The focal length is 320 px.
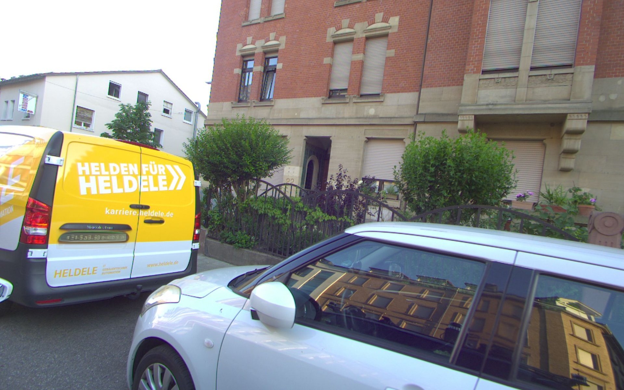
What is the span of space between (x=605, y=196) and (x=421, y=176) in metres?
6.62

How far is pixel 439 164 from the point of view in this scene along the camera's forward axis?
4504mm

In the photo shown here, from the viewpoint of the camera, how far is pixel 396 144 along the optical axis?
36.7ft

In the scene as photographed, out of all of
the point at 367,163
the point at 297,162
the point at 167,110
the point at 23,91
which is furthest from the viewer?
the point at 167,110

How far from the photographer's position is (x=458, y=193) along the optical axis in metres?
4.59

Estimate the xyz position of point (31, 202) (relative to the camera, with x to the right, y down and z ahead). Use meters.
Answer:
(-2.39, -0.01, 2.72)

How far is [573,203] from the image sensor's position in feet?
22.8

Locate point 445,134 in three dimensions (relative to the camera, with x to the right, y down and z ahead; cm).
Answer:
(184, -93, 446)

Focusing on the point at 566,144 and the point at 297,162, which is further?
the point at 297,162

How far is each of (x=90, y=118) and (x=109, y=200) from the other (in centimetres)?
3083

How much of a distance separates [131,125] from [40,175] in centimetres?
2650

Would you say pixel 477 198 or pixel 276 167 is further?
pixel 276 167

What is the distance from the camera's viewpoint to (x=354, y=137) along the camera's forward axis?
1179 cm

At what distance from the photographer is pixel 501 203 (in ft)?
14.6

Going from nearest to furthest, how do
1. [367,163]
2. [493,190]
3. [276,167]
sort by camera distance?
[493,190]
[276,167]
[367,163]

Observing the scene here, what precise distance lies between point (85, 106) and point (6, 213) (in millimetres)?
30472

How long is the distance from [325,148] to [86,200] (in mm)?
12211

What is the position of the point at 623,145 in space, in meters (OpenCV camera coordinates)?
(7.57, -1.38, 7.83)

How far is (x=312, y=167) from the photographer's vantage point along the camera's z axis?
46.5 ft

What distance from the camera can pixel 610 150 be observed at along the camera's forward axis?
26.0ft

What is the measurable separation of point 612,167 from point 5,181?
11.4 m

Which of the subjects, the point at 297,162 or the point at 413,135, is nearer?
the point at 413,135

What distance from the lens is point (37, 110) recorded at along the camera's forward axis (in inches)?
983
